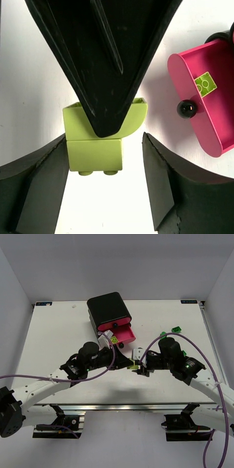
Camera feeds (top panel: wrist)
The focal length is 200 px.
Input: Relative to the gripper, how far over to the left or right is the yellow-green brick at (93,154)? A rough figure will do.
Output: Left 7 millimeters
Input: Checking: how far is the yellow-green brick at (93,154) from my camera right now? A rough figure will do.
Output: Approx. 118 millimeters
